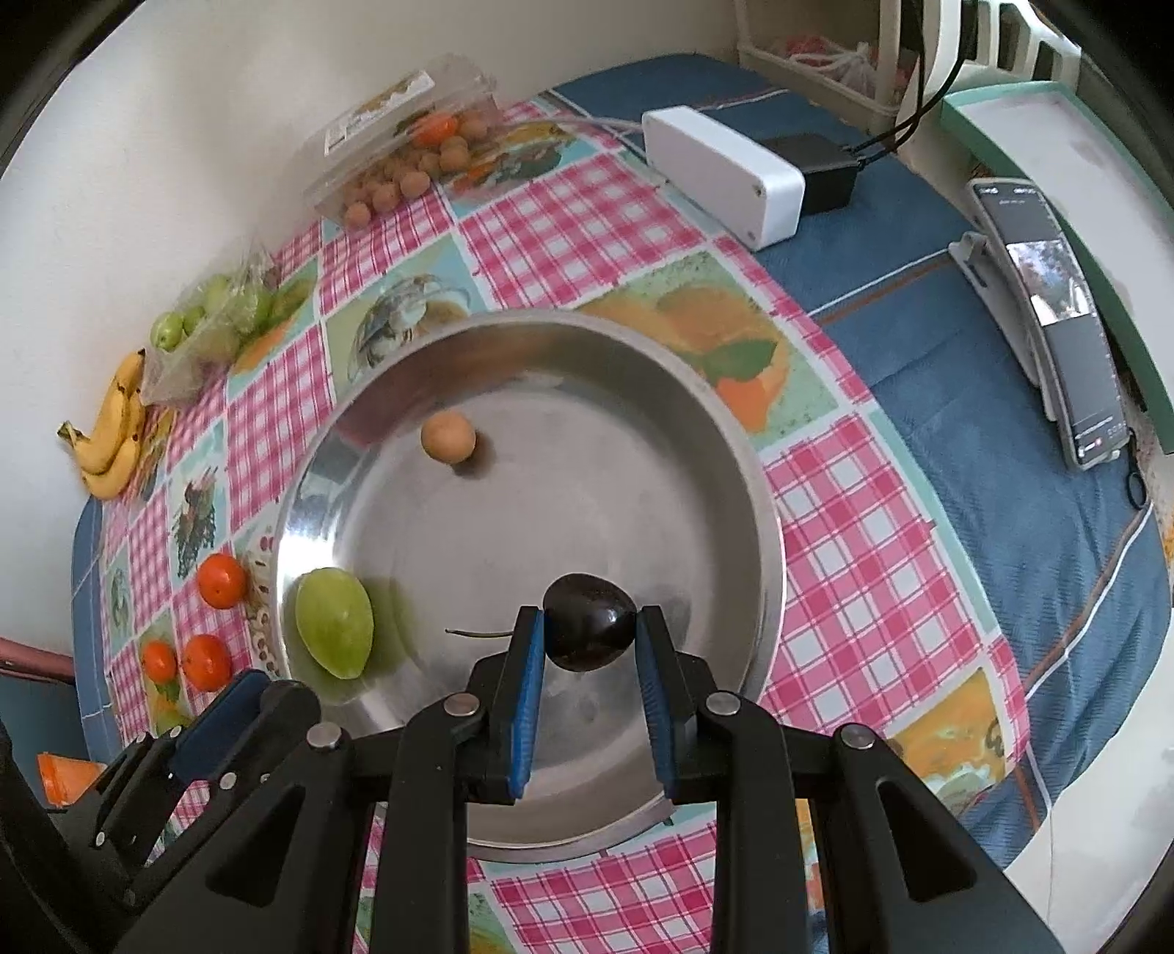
Width-wise, the small brown round fruit seen at (446, 435) comes in at 2.4 cm.
The distance of the small brown round fruit seen at (446, 435) from the wide round silver metal dish seen at (609, 465) is about 7.3 cm.
The distance from the camera to the green oval fruit seen at (332, 607) is 17.3 cm.
